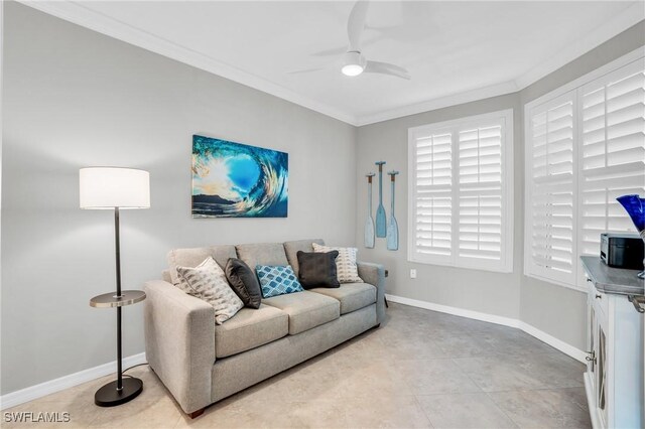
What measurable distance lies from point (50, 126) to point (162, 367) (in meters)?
1.84

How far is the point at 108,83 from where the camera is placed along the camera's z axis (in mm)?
2422

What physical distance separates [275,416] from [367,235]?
3.03 metres

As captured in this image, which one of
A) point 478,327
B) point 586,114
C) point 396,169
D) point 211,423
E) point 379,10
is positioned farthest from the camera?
point 396,169

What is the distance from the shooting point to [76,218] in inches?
89.7

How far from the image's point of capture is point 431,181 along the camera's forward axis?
13.4 feet

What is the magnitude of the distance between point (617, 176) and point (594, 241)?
532 millimetres

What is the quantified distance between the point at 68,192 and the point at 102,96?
776 millimetres

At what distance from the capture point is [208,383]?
1943mm

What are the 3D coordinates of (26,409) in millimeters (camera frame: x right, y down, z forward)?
(-1884, 1242, 1995)

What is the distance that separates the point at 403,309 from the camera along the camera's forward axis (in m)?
4.09

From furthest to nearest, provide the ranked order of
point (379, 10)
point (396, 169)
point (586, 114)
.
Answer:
1. point (396, 169)
2. point (586, 114)
3. point (379, 10)

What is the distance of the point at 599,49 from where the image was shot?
8.32 ft

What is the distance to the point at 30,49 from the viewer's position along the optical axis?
2094 mm

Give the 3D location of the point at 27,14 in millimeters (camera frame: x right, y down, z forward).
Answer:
(-1958, -1329, 2080)

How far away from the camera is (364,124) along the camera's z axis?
4.80 m

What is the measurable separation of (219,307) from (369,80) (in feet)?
9.07

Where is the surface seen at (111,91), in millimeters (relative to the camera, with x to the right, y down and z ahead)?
(-1642, -960, 2436)

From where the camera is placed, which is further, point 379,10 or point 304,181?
point 304,181

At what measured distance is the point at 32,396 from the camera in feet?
6.86

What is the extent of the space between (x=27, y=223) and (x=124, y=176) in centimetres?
74

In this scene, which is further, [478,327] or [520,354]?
[478,327]

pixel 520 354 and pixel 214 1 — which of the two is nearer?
pixel 214 1
